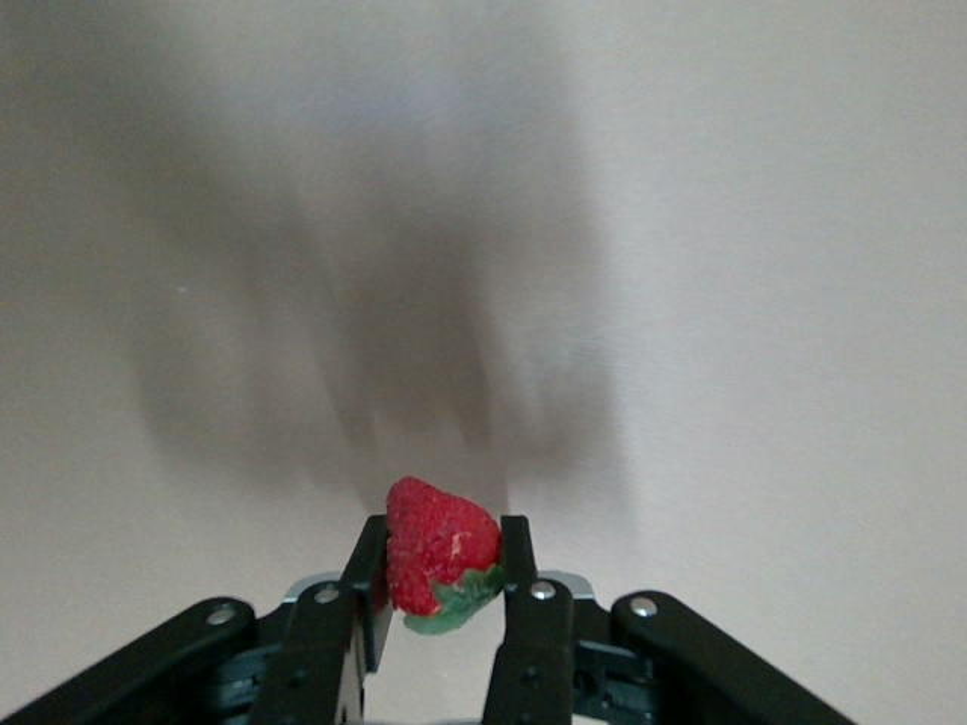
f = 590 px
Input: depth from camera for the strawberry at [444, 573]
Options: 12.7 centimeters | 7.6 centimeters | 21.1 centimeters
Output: 12.7 centimeters
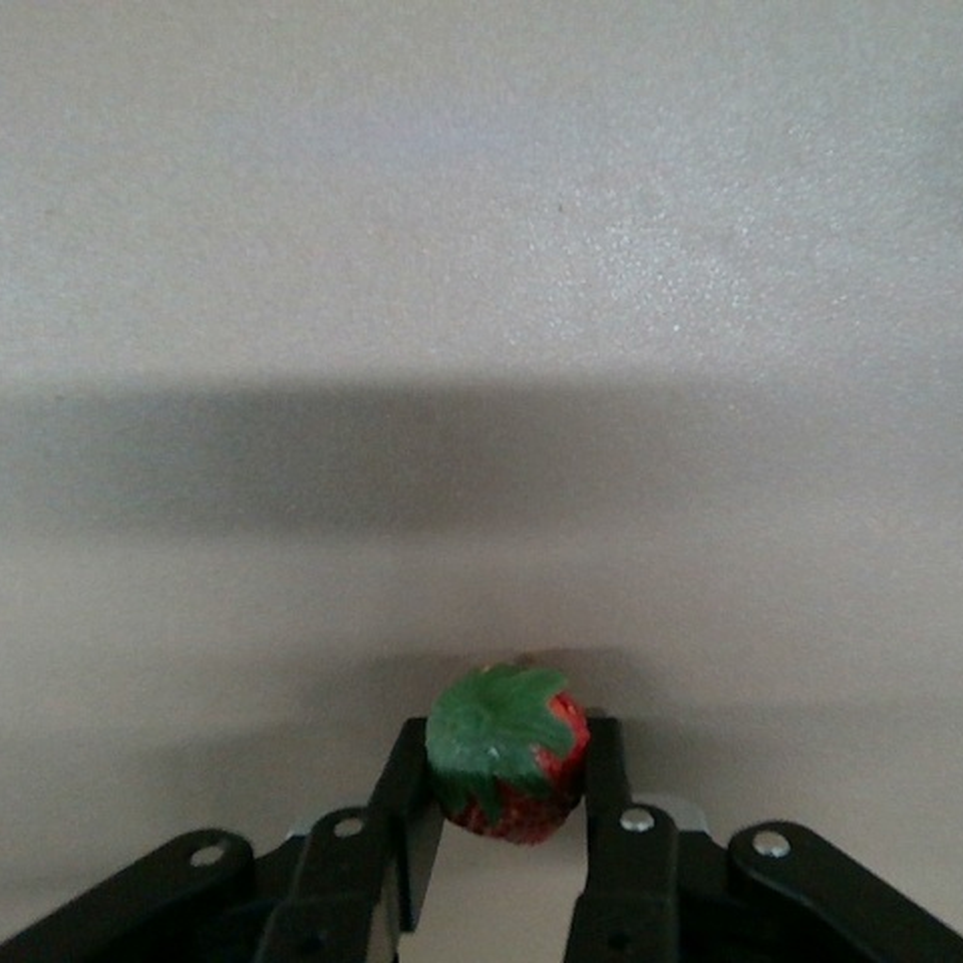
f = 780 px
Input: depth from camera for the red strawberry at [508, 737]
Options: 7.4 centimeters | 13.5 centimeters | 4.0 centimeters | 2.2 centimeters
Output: 13.5 centimeters
